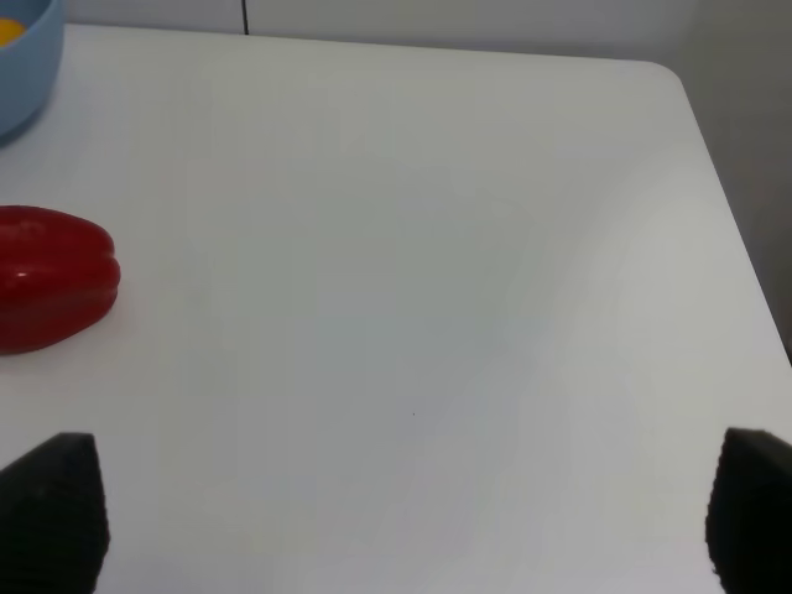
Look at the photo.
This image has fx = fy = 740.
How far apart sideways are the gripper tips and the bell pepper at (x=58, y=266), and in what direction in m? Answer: 0.193 meters to the left
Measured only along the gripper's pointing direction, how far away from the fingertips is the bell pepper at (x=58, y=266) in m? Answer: around 0.303 meters
